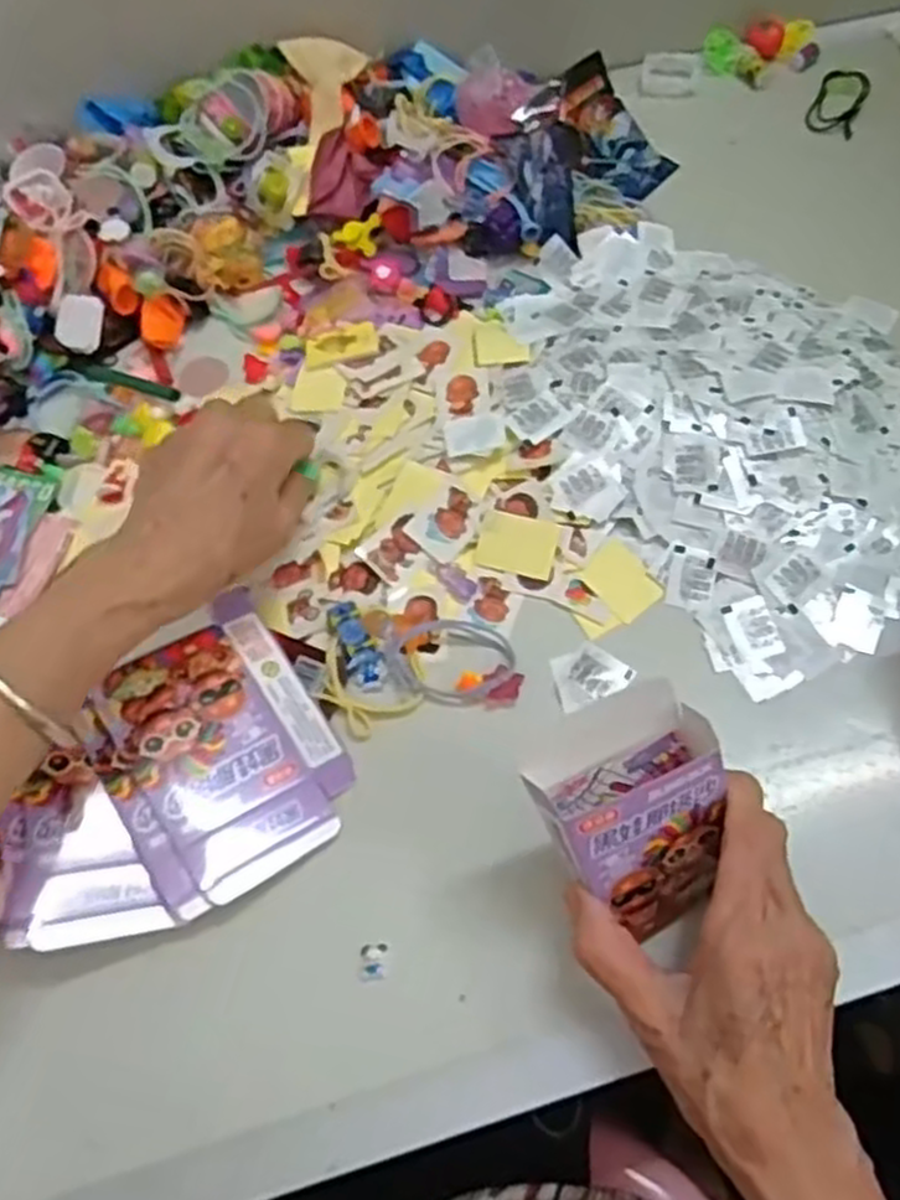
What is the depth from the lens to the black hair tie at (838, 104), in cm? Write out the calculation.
Edges: (851, 70), (823, 134)
Physical span across the view ~ 4.9 cm
Span in pixels = sqrt((851 - 823)**2 + (134 - 70)**2) = 70 px
Focal length ~ 910 px
Distance = focal length * physical span / span in pixels = 910 * 4.9 / 70 = 63.7 cm
